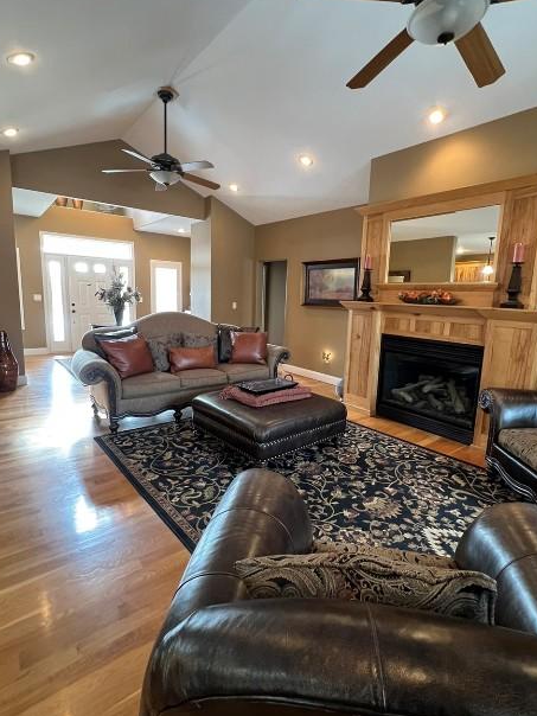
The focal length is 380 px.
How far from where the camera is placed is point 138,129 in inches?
206

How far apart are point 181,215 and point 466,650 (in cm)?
682

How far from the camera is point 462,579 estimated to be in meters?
0.75

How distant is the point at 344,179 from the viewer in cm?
475

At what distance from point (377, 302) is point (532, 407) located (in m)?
1.95

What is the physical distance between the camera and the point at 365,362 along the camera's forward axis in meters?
4.43

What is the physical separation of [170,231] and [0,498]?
6970 mm

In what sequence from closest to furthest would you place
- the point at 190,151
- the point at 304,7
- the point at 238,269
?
the point at 304,7, the point at 190,151, the point at 238,269

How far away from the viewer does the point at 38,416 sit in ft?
13.1

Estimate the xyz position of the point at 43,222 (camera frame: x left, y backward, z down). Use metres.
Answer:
(4.22, -7.32, -2.56)

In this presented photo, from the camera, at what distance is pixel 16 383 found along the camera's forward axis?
16.3 feet

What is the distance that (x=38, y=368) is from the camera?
629 centimetres

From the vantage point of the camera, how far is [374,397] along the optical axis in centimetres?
431

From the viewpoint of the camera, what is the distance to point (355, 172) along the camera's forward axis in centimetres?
453

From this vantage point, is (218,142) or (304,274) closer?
(218,142)

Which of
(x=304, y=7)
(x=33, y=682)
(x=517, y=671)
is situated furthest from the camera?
(x=304, y=7)

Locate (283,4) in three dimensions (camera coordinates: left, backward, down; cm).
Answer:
(-12, -280, -265)

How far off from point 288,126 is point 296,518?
13.8 ft

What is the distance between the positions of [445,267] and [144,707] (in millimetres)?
3837

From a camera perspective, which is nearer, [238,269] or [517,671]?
[517,671]

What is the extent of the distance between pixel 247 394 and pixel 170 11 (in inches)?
114

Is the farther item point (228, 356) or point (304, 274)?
point (304, 274)

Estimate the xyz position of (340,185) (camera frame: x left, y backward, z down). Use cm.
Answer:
(-95, -491, -226)
